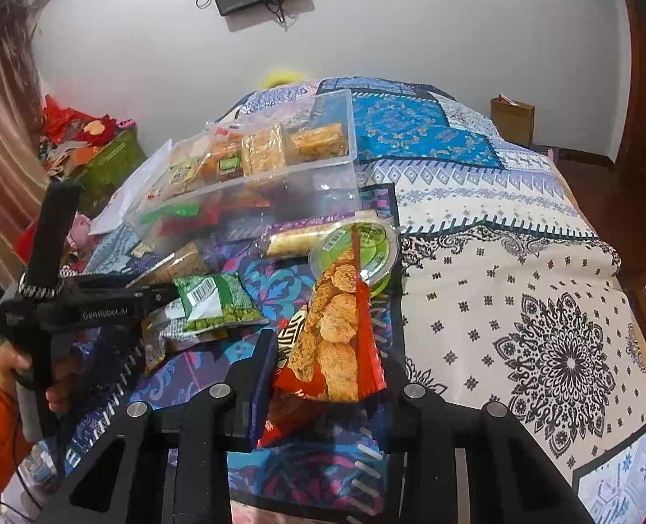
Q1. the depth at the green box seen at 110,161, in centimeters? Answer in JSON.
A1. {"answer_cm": 117.4}

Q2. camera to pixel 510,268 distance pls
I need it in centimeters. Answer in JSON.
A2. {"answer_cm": 16.0}

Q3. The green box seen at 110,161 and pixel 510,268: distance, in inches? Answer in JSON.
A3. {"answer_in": 70.0}

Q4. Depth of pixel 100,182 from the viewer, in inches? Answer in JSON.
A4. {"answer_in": 44.1}

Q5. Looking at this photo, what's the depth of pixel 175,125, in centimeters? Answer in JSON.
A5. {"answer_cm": 134.6}

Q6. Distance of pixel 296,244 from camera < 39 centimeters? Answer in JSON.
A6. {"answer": true}

